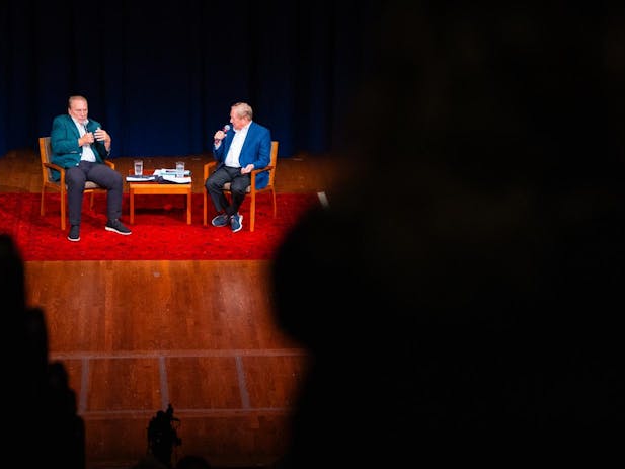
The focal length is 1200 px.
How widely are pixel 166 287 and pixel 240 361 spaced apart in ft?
4.89

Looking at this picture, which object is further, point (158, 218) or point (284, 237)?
point (158, 218)

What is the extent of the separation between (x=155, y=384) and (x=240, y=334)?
937 mm

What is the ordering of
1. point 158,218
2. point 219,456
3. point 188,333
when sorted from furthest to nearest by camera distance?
point 158,218 > point 188,333 > point 219,456

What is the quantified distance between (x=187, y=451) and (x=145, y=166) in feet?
21.9

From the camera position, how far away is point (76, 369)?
6.36 meters

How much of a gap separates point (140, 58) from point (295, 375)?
20.1ft

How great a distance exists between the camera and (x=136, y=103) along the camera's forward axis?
11866 mm

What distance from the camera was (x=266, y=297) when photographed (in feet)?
2.62

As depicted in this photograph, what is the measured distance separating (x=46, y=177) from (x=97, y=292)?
2.01m

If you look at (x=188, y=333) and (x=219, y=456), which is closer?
(x=219, y=456)

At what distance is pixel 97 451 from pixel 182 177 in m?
4.32

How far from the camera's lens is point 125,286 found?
791cm

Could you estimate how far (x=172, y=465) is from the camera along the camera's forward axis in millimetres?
5072

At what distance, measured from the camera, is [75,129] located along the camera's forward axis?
907cm

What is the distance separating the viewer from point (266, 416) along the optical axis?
584 cm

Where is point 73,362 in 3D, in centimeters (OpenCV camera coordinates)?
(-129, 69, 647)

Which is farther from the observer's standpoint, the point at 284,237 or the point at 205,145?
the point at 205,145

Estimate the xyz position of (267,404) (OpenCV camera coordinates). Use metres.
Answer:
(-0.22, 0.85, 5.99)

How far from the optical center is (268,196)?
10.7 m

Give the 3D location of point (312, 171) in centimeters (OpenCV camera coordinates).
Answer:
(0, -62, 1174)

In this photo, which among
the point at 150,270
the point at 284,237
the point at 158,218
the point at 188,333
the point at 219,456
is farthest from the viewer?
the point at 158,218

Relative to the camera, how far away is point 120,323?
715 centimetres
